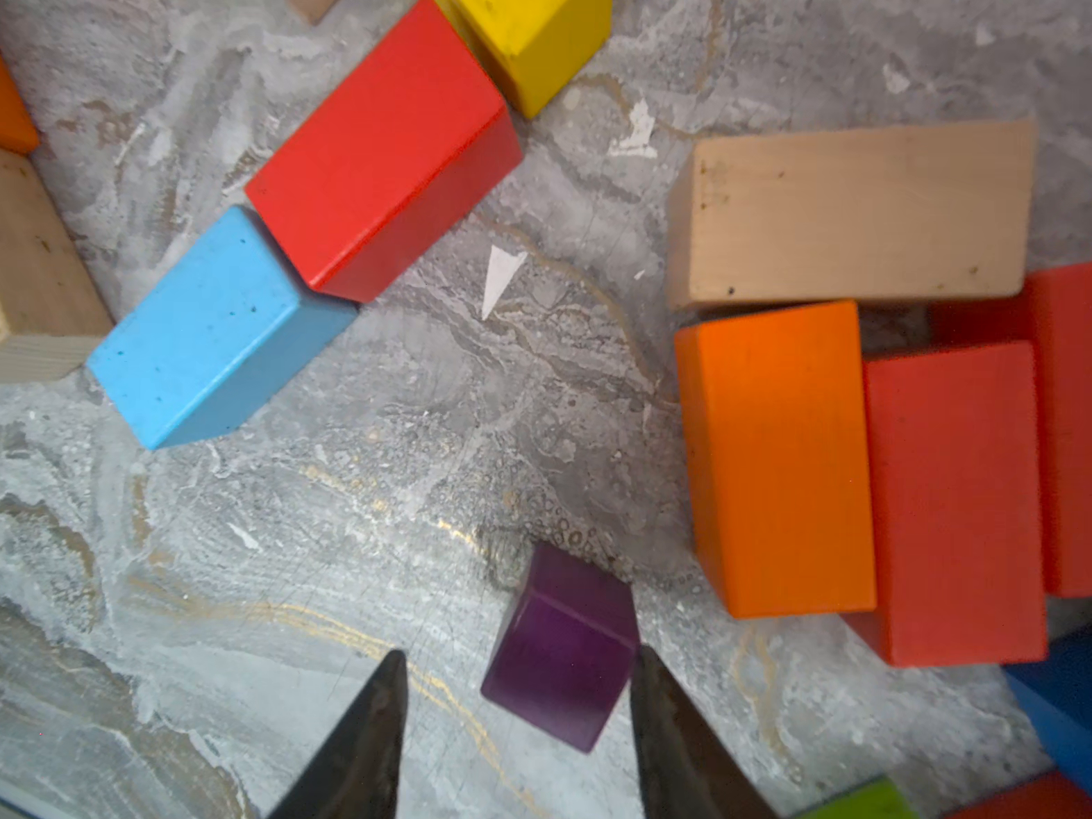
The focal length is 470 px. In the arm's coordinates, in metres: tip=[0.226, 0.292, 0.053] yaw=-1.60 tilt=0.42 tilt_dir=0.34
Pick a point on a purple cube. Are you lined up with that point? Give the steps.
Purple cube: at (557, 675)
Going straight down, the gripper lands at: (534, 645)
Error right in the picture ≈ 0.005 m
Error up in the picture ≈ -0.006 m
Picture right, in the arm's axes = (cos(yaw), sin(yaw)) = (cos(-1.60), sin(-1.60)) = (-0.029, -1.000)
Picture up, in the arm's axes = (-sin(yaw), cos(yaw)) = (1.000, -0.029)
Move = error right × picture right + error up × picture up = 0.005 × (-0.029, -1.000) + (-0.006) × (1.000, -0.029) = (-0.006, -0.005) m
Target = tip + move = (0.226, 0.292) + (-0.006, -0.005) = (0.220, 0.287) m
Distance to move = √((-0.006)² + (-0.005)²) = 0.008 m
Lined up (within 0.02 m)? 0.008 < 0.02, so yes
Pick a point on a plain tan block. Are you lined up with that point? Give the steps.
Plain tan block: at (872, 215)
Going straight down, the gripper lands at: (534, 645)
Error right in the picture ≈ 0.064 m
Error up in the picture ≈ 0.087 m
Picture right, in the arm's axes = (cos(yaw), sin(yaw)) = (cos(-1.60), sin(-1.60)) = (-0.029, -1.000)
Picture up, in the arm's axes = (-sin(yaw), cos(yaw)) = (1.000, -0.029)
Move = error right × picture right + error up × picture up = 0.064 × (-0.029, -1.000) + 0.087 × (1.000, -0.029) = (0.085, -0.067) m
Target = tip + move = (0.226, 0.292) + (0.085, -0.067) = (0.311, 0.225) m
Distance to move = √(0.085² + (-0.067)²) = 0.108 m
Lined up (within 0.02 m)? 0.108 ≥ 0.02, so no
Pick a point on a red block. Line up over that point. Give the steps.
Red block: at (405, 149)
Going straight down, the gripper lands at: (534, 645)
Error right in the picture ≈ -0.031 m
Error up in the picture ≈ 0.104 m
Picture right, in the arm's axes = (cos(yaw), sin(yaw)) = (cos(-1.60), sin(-1.60)) = (-0.029, -1.000)
Picture up, in the arm's axes = (-sin(yaw), cos(yaw)) = (1.000, -0.029)
Move = error right × picture right + error up × picture up = -0.031 × (-0.029, -1.000) + 0.104 × (1.000, -0.029) = (0.105, 0.028) m
Target = tip + move = (0.226, 0.292) + (0.105, 0.028) = (0.331, 0.320) m
Distance to move = √(0.105² + 0.028²) = 0.109 m
Lined up before the move (within 0.02 m)? 0.109 ≥ 0.02, so no
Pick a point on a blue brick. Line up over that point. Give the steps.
Blue brick: at (219, 337)
Going straight down, the gripper lands at: (534, 645)
Error right in the picture ≈ -0.079 m
Error up in the picture ≈ 0.066 m
Picture right, in the arm's axes = (cos(yaw), sin(yaw)) = (cos(-1.60), sin(-1.60)) = (-0.029, -1.000)
Picture up, in the arm's axes = (-sin(yaw), cos(yaw)) = (1.000, -0.029)
Move = error right × picture right + error up × picture up = -0.079 × (-0.029, -1.000) + 0.066 × (1.000, -0.029) = (0.068, 0.077) m
Target = tip + move = (0.226, 0.292) + (0.068, 0.077) = (0.294, 0.369) m
Distance to move = √(0.068² + 0.077²) = 0.103 m
Lined up before the move (within 0.02 m)? 0.103 ≥ 0.02, so no
